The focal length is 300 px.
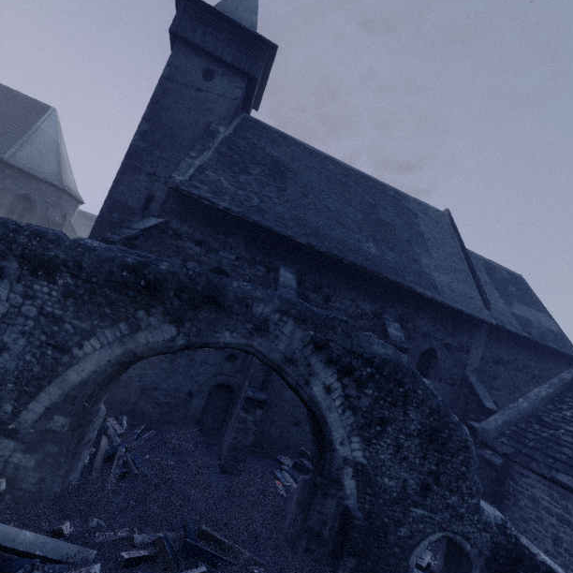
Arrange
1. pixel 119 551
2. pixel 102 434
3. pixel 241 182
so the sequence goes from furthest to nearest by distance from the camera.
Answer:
pixel 241 182 > pixel 102 434 > pixel 119 551

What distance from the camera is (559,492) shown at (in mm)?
7971

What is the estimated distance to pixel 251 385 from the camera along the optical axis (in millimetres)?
8633

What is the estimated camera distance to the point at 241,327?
5630 millimetres

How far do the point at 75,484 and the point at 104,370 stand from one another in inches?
85.5

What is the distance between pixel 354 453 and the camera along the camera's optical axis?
232 inches

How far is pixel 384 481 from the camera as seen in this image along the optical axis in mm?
5974

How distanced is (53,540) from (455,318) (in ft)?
42.8

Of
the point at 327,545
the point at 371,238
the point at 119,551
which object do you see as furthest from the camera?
the point at 371,238

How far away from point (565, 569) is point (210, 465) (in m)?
9.14

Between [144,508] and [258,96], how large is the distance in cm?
1767

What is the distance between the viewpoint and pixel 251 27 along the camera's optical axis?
13844 mm

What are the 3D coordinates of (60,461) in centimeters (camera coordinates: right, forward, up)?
(-379, 500, -293)

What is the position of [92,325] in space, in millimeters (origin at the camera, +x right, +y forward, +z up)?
(-3380, 5198, -678)

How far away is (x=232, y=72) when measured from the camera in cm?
1272

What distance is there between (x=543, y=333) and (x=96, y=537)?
1788cm

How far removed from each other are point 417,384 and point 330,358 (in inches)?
77.7

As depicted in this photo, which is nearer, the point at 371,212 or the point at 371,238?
the point at 371,238

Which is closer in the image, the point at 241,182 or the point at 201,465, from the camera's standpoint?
the point at 201,465

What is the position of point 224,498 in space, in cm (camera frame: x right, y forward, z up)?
(-142, 684, -486)

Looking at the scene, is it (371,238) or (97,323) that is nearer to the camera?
(97,323)

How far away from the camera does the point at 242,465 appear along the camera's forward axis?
828 cm

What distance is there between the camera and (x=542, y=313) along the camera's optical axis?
15.8 meters
